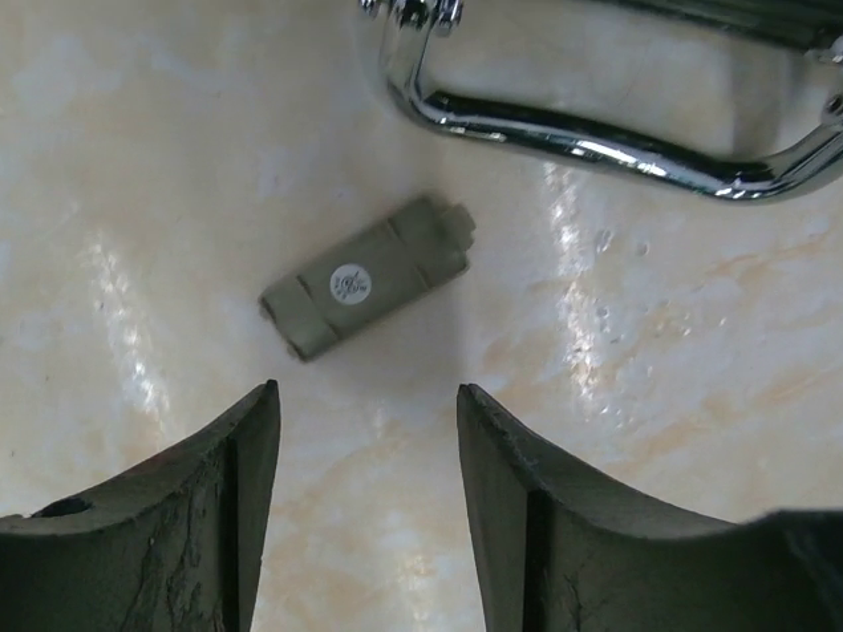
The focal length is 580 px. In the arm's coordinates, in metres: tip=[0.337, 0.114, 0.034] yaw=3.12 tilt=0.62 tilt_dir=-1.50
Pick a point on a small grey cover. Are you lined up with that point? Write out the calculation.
Small grey cover: pixel (367, 276)
Spot straight below the gripper: (372, 371)
Gap right in the picture ≈ -0.002 m
Gap up in the picture ≈ 0.029 m
Picture right, in the arm's axes = (cos(yaw), sin(yaw)) = (cos(3.12), sin(3.12)) = (-1.000, 0.022)
Picture up, in the arm's axes = (-sin(yaw), cos(yaw)) = (-0.022, -1.000)
Move = gap right · picture right + gap up · picture up = -0.002 · (-1.000, 0.022) + 0.029 · (-0.022, -1.000) = (0.001, -0.029) m
Target = tip + move = (0.337, 0.114) + (0.001, -0.029) = (0.338, 0.085) m
Length of the move = √(0.001² + (-0.029)²) = 0.029 m
Lined up (within 0.02 m)? 0.029 ≥ 0.02, so no
